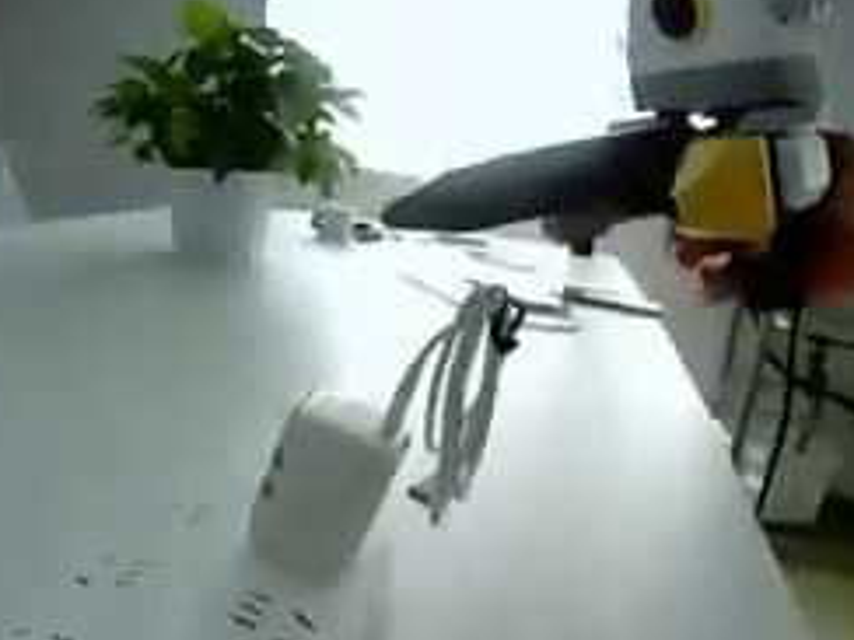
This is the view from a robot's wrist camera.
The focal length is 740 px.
In image coordinates where y increases downward, which object has the smaller y value: the white charger block at column 334, row 459 or the potted plant? Answer in JSON. Answer: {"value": "the potted plant"}
If a pan meant to centre the potted plant went the wrong way, which edge of the view would the potted plant drift toward, right or left? Answer in JSON. Answer: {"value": "left"}
In normalised coordinates running from -1 at the right edge to +1 at the left edge, is the potted plant's horizontal coordinate negative or positive? Answer in JSON. Answer: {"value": "positive"}
When rendering a z-buffer whose values increase with distance from the camera, which has the larger value, the potted plant or the white charger block at column 334, row 459? Answer in JSON. Answer: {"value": "the potted plant"}
Taking image rows numbered from the bottom, is the row of the potted plant minus the row of the white charger block at column 334, row 459 positive or negative? Answer in JSON. Answer: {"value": "positive"}
